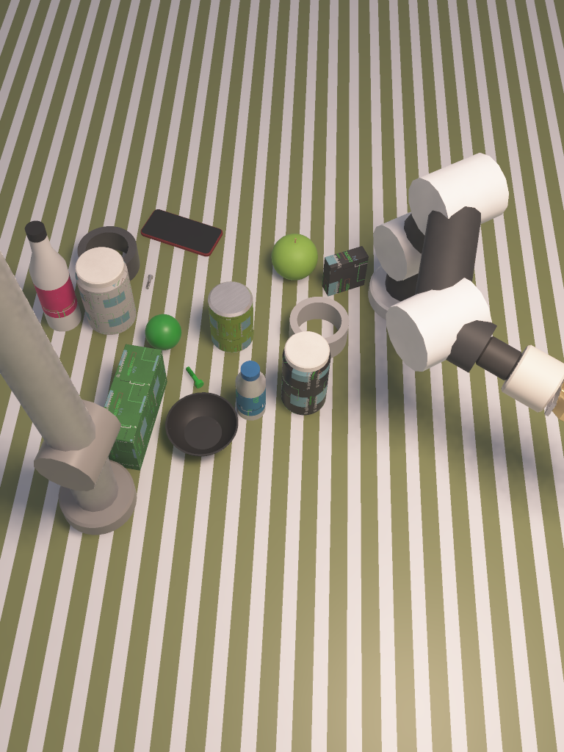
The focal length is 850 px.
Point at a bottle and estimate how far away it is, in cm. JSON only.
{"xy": [51, 280], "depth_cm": 136.4}
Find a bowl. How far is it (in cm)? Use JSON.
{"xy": [201, 424], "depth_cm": 138.0}
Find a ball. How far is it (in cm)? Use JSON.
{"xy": [163, 332], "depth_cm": 141.4}
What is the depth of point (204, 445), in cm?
135.9
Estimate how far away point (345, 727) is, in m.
1.138
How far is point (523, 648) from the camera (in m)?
1.198
